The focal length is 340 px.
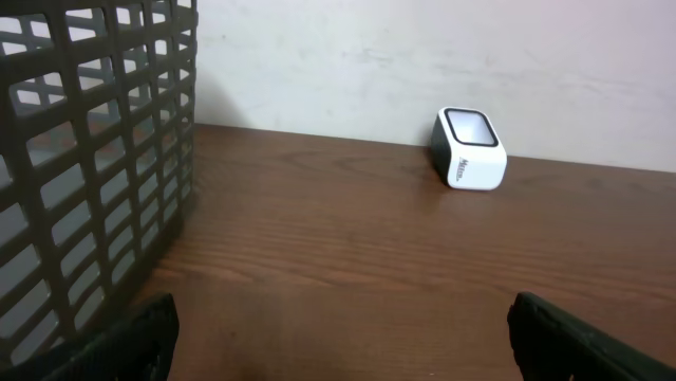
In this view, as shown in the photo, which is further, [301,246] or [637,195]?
[637,195]

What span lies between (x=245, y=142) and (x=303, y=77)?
14.0cm

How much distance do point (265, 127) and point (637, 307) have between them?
0.553 metres

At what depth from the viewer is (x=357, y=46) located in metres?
0.532

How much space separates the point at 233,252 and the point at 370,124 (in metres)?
0.354

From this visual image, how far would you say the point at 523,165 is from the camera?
24.39 inches

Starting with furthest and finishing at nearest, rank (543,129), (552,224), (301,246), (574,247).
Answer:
(543,129), (552,224), (574,247), (301,246)

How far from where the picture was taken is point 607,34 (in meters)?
0.540

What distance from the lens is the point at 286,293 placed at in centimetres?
30.8

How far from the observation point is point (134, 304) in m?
0.276

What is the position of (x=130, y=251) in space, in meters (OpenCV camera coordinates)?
(-0.161, 0.046, 0.261)

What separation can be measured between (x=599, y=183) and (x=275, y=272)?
0.594 metres

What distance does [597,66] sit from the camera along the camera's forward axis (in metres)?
0.566

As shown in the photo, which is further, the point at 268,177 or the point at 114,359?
the point at 268,177

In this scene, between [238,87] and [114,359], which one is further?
[238,87]

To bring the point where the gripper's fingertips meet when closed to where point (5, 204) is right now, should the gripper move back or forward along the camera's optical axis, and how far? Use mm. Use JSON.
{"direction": "forward", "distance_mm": 43}

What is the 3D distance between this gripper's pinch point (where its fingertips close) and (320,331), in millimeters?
203

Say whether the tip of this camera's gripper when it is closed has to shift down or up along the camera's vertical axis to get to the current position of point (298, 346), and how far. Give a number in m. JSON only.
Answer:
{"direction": "down", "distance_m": 0.087}

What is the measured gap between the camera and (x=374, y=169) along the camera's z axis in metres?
0.530

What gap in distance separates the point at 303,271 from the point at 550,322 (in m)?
0.275

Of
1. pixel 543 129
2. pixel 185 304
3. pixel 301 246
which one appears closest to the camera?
pixel 185 304

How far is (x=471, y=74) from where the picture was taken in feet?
1.852

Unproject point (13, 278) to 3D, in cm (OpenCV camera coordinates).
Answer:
(-15.4, 4.1, 16.0)

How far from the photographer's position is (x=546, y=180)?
22.83 inches

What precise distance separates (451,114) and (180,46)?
393mm

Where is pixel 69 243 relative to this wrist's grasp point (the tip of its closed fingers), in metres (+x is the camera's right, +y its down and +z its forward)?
(-0.143, -0.006, 0.085)

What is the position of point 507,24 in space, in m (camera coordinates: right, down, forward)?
(0.258, -0.257, 0.526)
